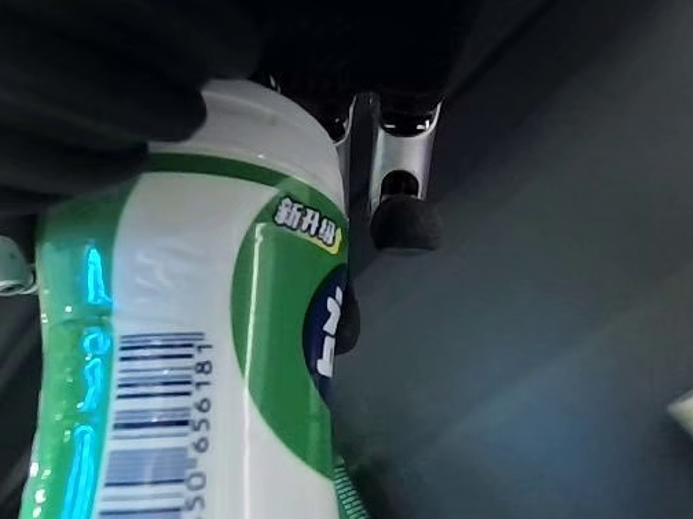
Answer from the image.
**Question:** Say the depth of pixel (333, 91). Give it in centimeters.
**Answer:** 8.3 centimeters

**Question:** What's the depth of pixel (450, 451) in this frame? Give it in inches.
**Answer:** 12.4 inches

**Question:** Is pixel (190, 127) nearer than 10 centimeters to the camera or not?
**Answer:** yes

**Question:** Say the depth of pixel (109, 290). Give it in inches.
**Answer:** 2.3 inches

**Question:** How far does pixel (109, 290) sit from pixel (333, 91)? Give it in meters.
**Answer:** 0.053 meters

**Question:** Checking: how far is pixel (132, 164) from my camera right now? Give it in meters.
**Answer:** 0.061 meters

